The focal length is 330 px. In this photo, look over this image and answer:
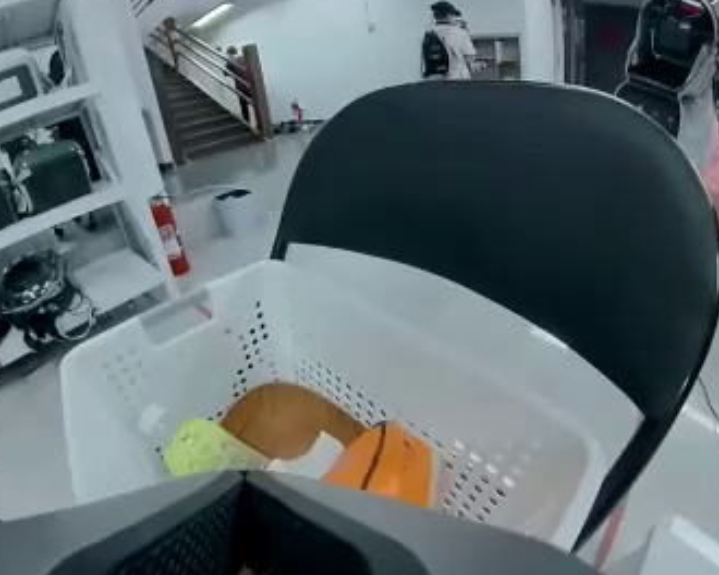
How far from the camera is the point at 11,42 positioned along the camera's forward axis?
2.422 ft

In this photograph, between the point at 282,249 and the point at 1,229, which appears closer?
the point at 282,249

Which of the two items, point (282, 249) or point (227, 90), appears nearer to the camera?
point (282, 249)

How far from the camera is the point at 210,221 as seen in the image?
197.5cm

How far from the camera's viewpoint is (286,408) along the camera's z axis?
1.114ft

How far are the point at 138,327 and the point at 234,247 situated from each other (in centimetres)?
172.5

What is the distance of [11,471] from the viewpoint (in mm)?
561

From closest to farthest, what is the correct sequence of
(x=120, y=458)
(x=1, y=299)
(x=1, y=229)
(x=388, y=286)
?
1. (x=120, y=458)
2. (x=388, y=286)
3. (x=1, y=229)
4. (x=1, y=299)

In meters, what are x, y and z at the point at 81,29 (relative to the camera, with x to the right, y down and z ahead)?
(-1.132, -1.244, 0.932)

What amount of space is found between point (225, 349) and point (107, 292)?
1248 millimetres

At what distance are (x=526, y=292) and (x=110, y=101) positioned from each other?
1.760 m

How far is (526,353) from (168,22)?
21.785 ft

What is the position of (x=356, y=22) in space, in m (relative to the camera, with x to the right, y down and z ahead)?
(0.180, -3.414, 3.795)

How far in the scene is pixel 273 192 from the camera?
239.0 centimetres

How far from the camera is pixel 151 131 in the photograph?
293.0 centimetres

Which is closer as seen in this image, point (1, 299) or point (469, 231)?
point (469, 231)

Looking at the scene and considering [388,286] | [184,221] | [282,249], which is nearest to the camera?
[388,286]

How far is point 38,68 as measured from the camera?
694 mm

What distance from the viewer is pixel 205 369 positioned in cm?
33.4

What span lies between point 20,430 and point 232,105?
473.6 centimetres

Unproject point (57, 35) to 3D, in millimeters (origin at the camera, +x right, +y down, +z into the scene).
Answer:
(-1292, -1275, 918)

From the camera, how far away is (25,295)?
85.8 centimetres

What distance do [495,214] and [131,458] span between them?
38.9cm
